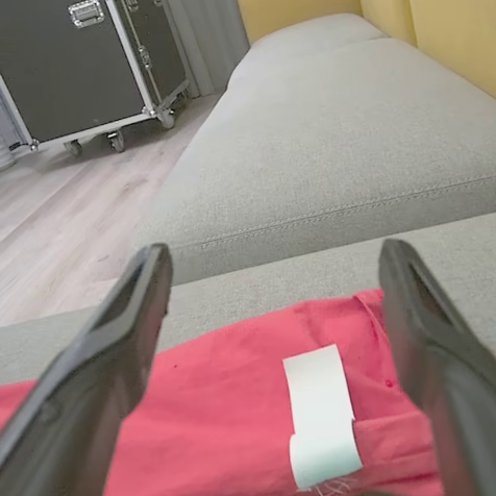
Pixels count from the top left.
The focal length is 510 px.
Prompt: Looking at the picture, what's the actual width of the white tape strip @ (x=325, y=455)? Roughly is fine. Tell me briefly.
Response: Width-wise, the white tape strip @ (x=325, y=455) comes in at 25 mm.

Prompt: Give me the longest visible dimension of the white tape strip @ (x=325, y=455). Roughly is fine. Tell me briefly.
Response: A ruler laid along the white tape strip @ (x=325, y=455) would read about 55 mm.

